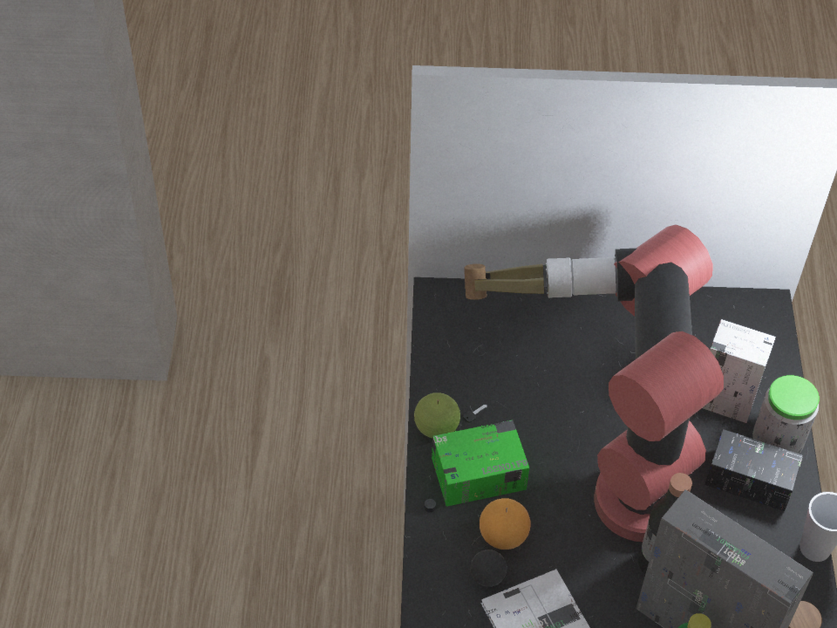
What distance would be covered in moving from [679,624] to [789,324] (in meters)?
0.636

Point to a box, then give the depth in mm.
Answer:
[738, 368], 2381 mm

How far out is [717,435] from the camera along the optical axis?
96.88 inches

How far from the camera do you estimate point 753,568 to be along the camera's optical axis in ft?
6.611

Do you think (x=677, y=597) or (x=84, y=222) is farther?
(x=84, y=222)

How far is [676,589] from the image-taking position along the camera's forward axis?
215.3cm

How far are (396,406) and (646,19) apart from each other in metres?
1.474

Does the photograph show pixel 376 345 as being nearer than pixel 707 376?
No

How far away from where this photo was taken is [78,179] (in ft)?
9.581

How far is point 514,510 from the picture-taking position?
2288 mm

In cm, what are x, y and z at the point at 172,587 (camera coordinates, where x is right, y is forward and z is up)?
(-50.5, 312.7, -56.0)

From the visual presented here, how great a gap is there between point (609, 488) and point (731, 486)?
7.71 inches

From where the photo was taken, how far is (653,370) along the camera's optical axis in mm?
2090

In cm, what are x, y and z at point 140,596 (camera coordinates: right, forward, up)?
(-56.7, 311.3, -57.6)

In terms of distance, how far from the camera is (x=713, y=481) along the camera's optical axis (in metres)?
2.386

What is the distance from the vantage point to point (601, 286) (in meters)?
2.389

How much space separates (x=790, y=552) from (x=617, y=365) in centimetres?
42.2
